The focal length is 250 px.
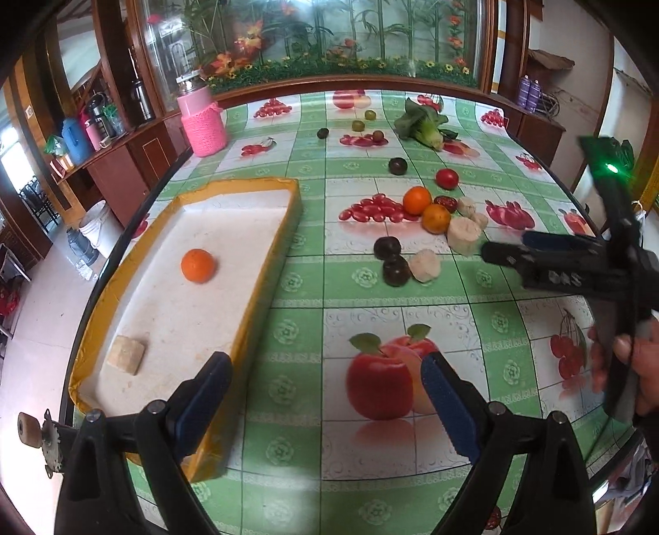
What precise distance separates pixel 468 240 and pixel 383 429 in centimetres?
18.9

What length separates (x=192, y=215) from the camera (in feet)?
1.016

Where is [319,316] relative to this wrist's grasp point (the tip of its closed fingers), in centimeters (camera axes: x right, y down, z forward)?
(-0.5, -0.7, 8.1)

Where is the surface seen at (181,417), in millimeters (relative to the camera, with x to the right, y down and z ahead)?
(-47, 44, 65)

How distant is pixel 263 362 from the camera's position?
0.190 metres

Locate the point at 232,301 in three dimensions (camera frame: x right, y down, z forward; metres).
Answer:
(-0.086, 0.016, 0.225)

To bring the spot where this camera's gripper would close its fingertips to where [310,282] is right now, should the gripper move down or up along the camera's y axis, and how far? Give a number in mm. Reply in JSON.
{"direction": "up", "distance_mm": 35}

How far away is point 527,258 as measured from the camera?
123 millimetres

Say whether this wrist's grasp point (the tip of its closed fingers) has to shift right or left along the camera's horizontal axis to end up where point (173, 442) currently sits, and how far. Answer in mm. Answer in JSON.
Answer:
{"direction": "left", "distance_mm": 48}

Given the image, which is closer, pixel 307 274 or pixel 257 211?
pixel 307 274

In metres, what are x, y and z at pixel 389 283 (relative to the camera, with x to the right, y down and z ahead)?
(0.057, 0.000, 0.218)

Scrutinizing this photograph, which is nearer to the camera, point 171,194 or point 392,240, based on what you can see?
point 392,240

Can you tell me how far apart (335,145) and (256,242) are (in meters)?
0.251

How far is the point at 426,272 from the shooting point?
0.212 m

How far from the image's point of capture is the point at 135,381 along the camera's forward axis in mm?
179

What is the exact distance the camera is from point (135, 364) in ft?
0.588

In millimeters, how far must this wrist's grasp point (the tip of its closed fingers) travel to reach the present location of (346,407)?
68

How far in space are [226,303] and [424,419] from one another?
196 mm

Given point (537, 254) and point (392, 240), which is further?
point (392, 240)

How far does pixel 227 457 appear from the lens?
0.144 meters

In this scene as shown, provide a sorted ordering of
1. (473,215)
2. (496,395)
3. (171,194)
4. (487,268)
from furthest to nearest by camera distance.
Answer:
1. (171,194)
2. (473,215)
3. (487,268)
4. (496,395)

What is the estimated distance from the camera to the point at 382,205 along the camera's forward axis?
0.287 meters

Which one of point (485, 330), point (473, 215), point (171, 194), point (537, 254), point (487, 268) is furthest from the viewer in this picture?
point (171, 194)

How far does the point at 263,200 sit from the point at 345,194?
0.333ft

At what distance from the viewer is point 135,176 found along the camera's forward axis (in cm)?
106.1

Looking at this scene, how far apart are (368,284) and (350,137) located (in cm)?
32.9

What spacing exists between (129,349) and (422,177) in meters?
0.413
